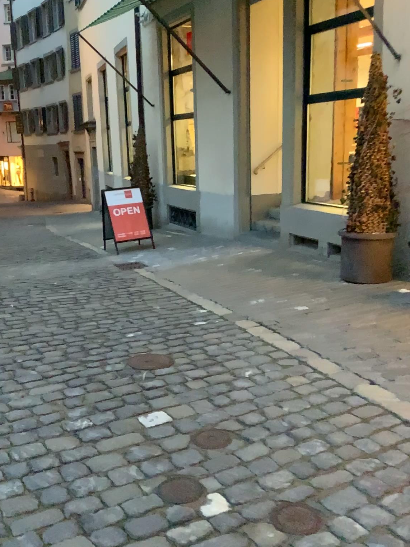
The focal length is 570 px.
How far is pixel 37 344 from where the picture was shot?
4145 millimetres

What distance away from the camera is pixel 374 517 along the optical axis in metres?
2.15

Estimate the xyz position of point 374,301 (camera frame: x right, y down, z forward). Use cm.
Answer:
(147, 24, 493)

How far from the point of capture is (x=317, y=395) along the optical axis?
3.22 metres

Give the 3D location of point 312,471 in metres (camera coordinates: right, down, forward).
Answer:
(0.46, 0.85, 2.47)

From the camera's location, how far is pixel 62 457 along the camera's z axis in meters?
2.60

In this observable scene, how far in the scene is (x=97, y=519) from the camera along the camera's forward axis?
7.10ft

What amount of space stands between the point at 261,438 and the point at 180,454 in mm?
407

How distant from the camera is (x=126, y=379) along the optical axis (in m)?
3.49

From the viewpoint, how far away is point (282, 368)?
143 inches

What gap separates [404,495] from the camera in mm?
2275

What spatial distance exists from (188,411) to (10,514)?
3.57ft

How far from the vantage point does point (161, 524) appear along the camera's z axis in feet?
6.98

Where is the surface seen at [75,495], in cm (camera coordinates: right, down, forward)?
(-52, 88, 232)
